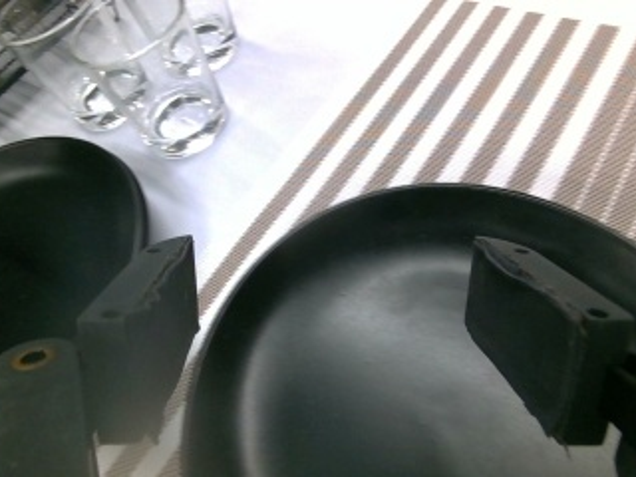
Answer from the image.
<question>Depth check: which is nearer the camera, the spot at <567, 233> or the spot at <261, 126>?</question>
<answer>the spot at <567, 233></answer>
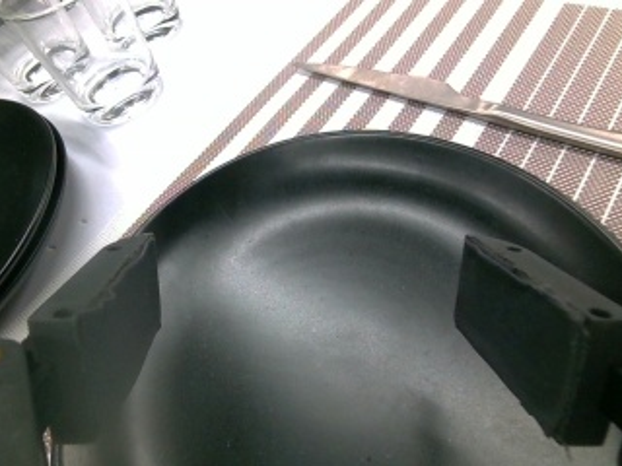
<question>Depth check: which is nearer the camera, the spot at <111, 195> or the spot at <296, 360>?</question>
<answer>the spot at <296, 360></answer>
